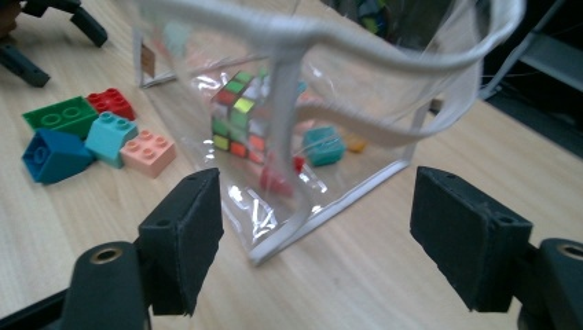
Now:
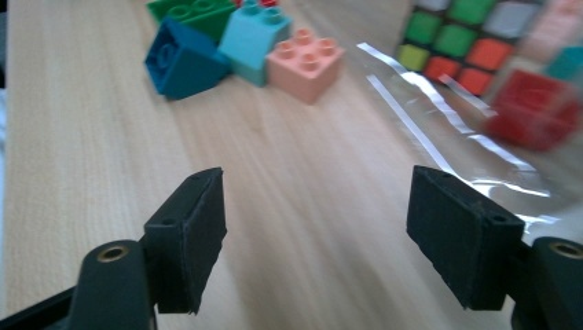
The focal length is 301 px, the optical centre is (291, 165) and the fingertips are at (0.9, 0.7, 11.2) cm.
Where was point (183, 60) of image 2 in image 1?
[55, 158]
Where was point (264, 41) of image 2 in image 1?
[118, 141]
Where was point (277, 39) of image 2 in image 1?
[126, 139]
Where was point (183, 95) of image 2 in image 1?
[57, 180]
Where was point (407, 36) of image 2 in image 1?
[214, 130]
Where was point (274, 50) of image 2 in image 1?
[124, 146]
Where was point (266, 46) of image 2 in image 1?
[119, 143]
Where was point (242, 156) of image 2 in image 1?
[103, 219]
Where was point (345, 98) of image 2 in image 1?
[178, 171]
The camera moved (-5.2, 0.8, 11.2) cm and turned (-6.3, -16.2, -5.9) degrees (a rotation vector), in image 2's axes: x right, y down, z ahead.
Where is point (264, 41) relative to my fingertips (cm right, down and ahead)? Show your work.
Same point in image 1: (118, 141)
Lens distortion: small
With the camera's turn undone = (118, 141) rotated by (6.3, 16.2, 5.9) degrees = (220, 100)
Parallax in y = 100 - 41 = 59 px
Pixels from centre = 100 - 165 = -65 px
Depth = (focal length * move down - pixels from centre * move ahead) / parallax = (301 * 0.8 - (-65) * 11.2) / 59 = (240.8 - (-728)) / 59 = 968.8 / 59 = 16.4 cm
Right of the camera = (x - centre x) * depth / focal length = (264 - 291) * 16.4 / 301 = -1.5 cm
Down from the camera = (y - centre y) * depth / focal length = (41 - 165) * 16.4 / 301 = -6.8 cm
Offset = (right, down, depth) - fingertips = (-1.5, -6.8, 16.4) - (0.9, 0.7, 11.2) = (-2.4, -7.5, 5.2) cm
Between the fingers? no
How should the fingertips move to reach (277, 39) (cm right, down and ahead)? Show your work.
Same point in image 1: (126, 139)
Lens distortion: small
With the camera's turn undone = (126, 139) rotated by (6.3, 16.2, 5.9) degrees = (227, 98)
Parallax in y = 98 - 39 = 59 px
Pixels from centre = 98 - 165 = -67 px
Depth = (focal length * move down - pixels from centre * move ahead) / parallax = (301 * 0.8 - (-67) * 11.2) / 59 = (240.8 - (-750.4)) / 59 = 991.2 / 59 = 16.8 cm
Right of the camera = (x - centre x) * depth / focal length = (277 - 291) * 16.8 / 301 = -0.8 cm
Down from the camera = (y - centre y) * depth / focal length = (39 - 165) * 16.8 / 301 = -7.0 cm
Offset = (right, down, depth) - fingertips = (-0.8, -7.0, 16.8) - (0.9, 0.7, 11.2) = (-1.7, -7.7, 5.6) cm
Between the fingers? no
